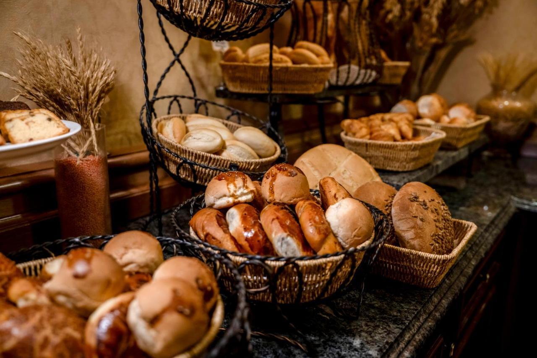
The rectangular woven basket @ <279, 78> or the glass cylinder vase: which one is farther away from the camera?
the rectangular woven basket
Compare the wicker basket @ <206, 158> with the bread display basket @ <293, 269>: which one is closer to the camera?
the bread display basket
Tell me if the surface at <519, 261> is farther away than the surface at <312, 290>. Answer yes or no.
yes
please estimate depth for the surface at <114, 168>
1.65 m
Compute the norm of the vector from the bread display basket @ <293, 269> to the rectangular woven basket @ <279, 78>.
0.88 m
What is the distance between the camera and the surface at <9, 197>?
1.42 m
